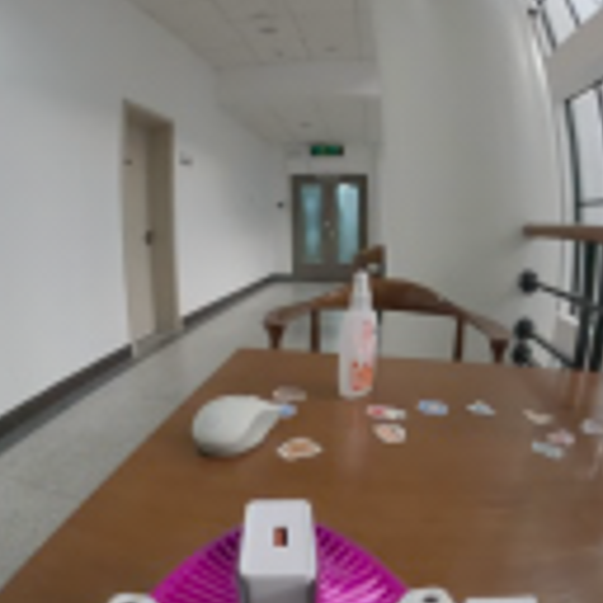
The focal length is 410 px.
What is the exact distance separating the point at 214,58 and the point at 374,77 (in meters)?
1.97

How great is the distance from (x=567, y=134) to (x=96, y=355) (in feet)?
23.42

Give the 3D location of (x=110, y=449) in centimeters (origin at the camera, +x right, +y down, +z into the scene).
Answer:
(-87.6, 66.1, 166.1)

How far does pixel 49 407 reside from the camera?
2075 millimetres

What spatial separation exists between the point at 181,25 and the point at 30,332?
3461 millimetres

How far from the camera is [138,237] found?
3.49m

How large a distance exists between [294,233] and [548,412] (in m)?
7.22

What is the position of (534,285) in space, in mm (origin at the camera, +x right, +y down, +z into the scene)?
(888, -95, 1393)

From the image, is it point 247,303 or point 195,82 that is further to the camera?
point 247,303

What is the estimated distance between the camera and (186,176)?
161.14 inches

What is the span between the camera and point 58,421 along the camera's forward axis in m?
1.92

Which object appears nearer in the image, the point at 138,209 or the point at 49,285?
the point at 49,285

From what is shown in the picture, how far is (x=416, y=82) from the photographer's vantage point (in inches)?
61.10

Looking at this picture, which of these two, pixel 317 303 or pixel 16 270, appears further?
pixel 16 270

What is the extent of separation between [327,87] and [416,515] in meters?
5.26

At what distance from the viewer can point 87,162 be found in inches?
98.56

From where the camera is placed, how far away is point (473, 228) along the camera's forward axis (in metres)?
1.48

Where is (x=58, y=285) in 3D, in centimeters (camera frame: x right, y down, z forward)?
(-149.8, -15.3, 226.1)

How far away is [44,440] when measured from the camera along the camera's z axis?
169.9 centimetres

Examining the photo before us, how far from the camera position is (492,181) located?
56.42 inches

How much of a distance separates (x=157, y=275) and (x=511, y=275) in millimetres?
3145

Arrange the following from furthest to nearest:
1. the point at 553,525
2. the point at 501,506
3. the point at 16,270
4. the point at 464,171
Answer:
the point at 16,270, the point at 464,171, the point at 501,506, the point at 553,525

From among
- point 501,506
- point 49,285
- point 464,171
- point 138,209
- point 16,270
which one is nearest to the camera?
point 501,506
